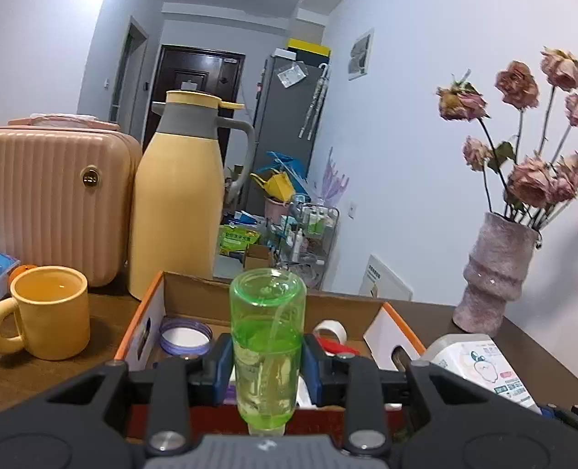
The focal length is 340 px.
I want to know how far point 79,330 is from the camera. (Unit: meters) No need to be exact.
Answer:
0.32 meters.
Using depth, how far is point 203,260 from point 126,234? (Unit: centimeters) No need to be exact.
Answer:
About 13 centimeters.
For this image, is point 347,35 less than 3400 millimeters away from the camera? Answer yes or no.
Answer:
yes
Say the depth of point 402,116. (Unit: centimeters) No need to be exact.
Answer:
Roughly 154 centimeters from the viewpoint.
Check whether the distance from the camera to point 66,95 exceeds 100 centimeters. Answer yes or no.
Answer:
yes
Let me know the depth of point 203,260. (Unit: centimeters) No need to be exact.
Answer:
The camera is 51 centimeters from point 203,260.
